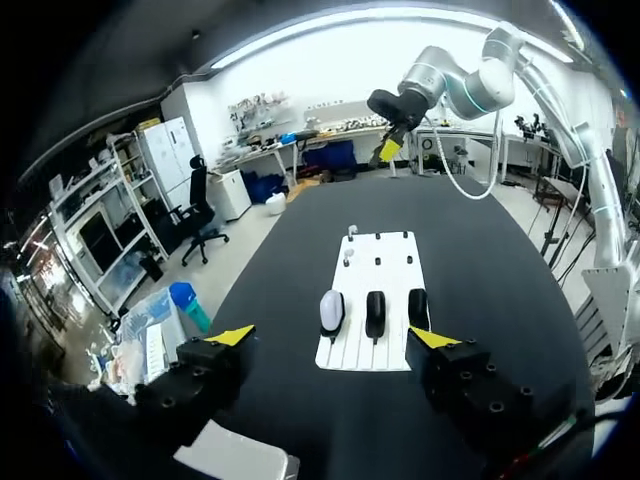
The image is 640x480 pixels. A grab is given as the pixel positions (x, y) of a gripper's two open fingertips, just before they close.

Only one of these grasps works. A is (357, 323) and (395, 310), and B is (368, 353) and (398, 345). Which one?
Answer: A

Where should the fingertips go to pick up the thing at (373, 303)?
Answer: [[359, 322], [393, 321]]

